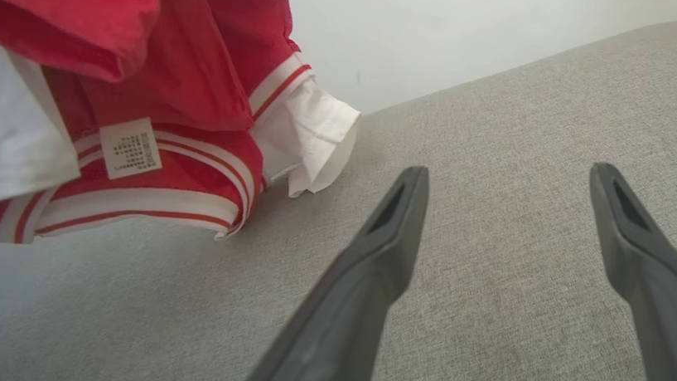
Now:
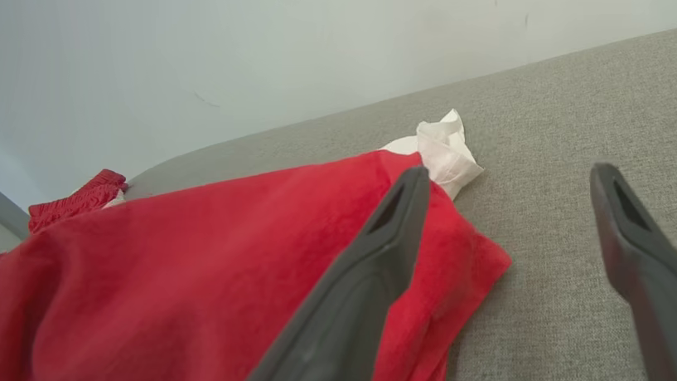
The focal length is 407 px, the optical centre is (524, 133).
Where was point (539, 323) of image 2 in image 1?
hidden
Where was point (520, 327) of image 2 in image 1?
hidden
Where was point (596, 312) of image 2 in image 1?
hidden
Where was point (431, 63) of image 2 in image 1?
hidden
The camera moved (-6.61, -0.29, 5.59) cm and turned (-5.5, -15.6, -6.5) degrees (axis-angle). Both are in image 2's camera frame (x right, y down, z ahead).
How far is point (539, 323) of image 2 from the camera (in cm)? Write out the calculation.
Same point in image 1: hidden, so can't triangulate
Depth ≈ 17.5 cm
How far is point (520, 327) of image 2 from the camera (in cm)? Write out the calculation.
Same point in image 1: hidden, so can't triangulate
Depth ≈ 17.6 cm
